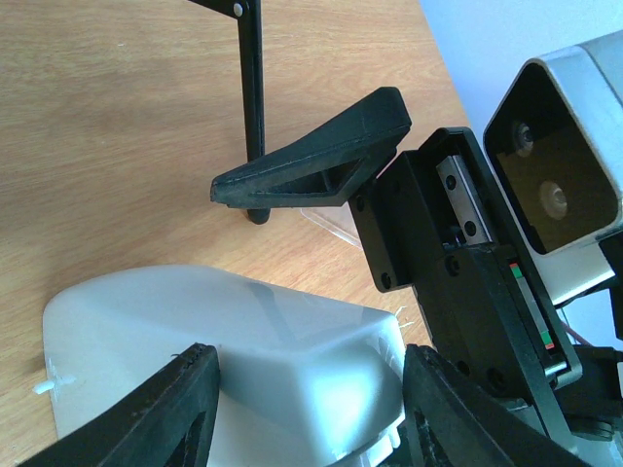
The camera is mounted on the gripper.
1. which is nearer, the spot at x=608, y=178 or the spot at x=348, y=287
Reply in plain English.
It's the spot at x=608, y=178.
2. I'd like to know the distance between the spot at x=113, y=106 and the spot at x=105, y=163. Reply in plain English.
0.044 m
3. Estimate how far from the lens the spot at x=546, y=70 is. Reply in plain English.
That's 0.088 m.
